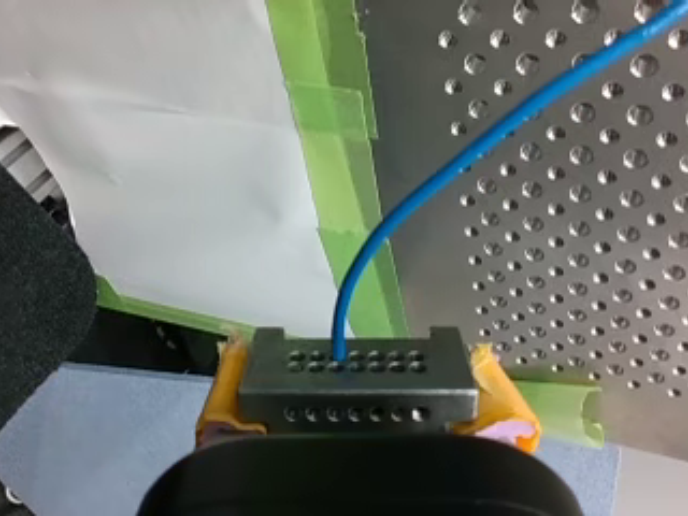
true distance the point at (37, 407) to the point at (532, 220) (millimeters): 497
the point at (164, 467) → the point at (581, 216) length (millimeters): 456
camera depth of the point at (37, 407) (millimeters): 596
